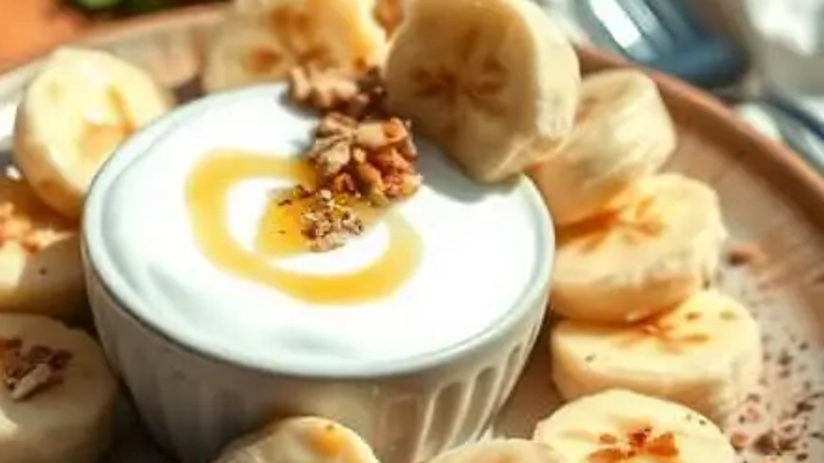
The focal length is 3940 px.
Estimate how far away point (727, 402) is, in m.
0.81
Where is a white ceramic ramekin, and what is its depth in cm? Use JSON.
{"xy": [344, 394], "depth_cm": 77.0}
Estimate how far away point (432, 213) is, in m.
0.80
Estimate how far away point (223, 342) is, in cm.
77.4
